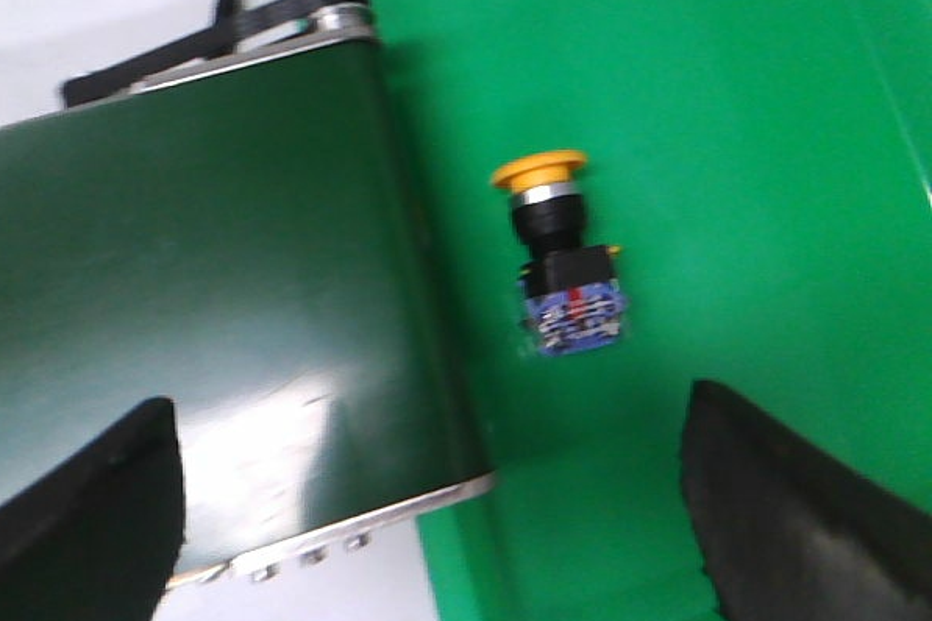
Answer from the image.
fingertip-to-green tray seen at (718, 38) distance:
282 mm
